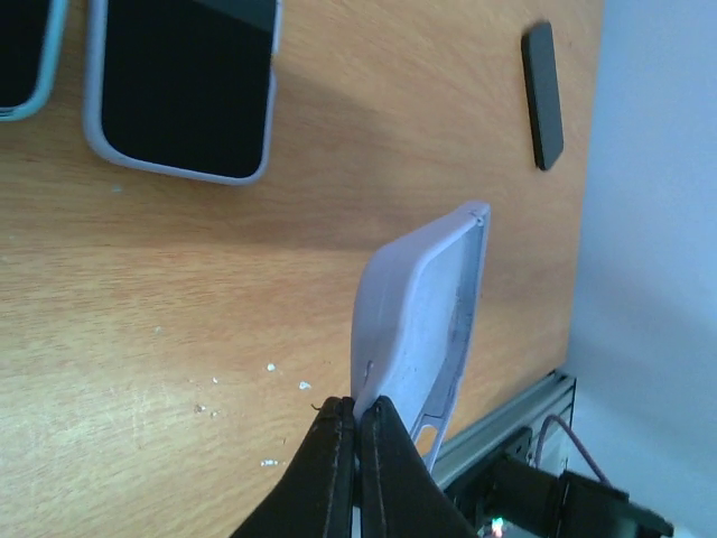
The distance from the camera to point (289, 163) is 23.1 cm.
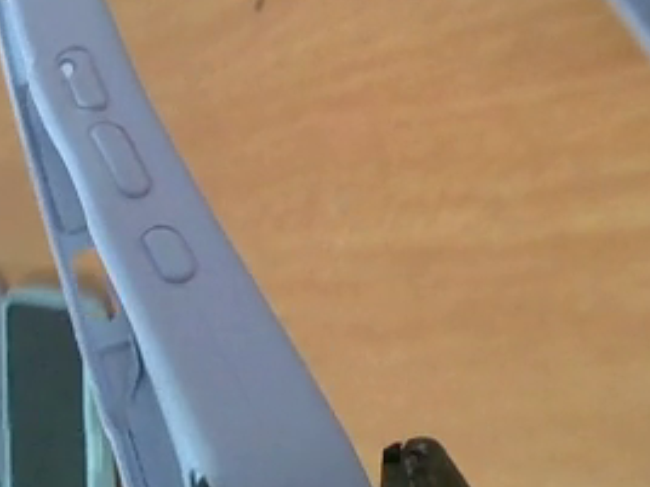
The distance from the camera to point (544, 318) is 23.4 cm.
